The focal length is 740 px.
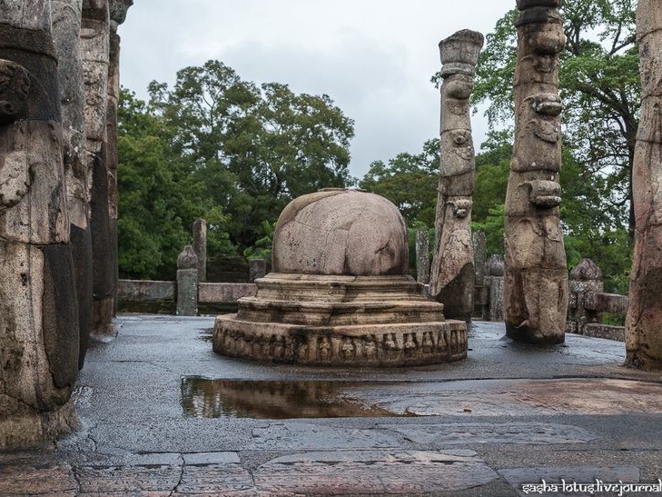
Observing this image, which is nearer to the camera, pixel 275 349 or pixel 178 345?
pixel 275 349

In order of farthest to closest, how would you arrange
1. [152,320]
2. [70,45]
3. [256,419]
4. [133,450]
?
[152,320] > [70,45] > [256,419] > [133,450]

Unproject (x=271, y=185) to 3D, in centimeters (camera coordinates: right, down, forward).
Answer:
(-291, -309, 3663)

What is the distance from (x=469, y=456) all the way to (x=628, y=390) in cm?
273

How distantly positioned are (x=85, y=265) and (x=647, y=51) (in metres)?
5.57

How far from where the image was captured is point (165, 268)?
90.2 ft

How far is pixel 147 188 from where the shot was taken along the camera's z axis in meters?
26.2

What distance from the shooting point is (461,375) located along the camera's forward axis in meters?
6.59

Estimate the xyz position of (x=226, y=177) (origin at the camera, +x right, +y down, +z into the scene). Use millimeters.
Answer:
(-4877, -3307, 34707)

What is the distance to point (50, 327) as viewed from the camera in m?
3.70

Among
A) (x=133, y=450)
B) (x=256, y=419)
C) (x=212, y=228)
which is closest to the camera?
(x=133, y=450)

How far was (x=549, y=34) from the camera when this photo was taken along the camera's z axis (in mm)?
9495

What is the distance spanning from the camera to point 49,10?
385 cm

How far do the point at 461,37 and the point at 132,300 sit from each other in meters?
8.78

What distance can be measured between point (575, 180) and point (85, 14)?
20.0 meters

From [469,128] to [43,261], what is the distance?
36.6 ft

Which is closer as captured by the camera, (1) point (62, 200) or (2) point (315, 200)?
(1) point (62, 200)

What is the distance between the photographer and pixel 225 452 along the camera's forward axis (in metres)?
3.70

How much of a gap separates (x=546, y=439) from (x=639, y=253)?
11.7ft

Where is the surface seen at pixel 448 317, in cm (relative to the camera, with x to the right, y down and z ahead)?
(210, 124, 1336)

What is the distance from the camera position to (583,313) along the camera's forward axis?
14.3m

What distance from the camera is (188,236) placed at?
27.5 m
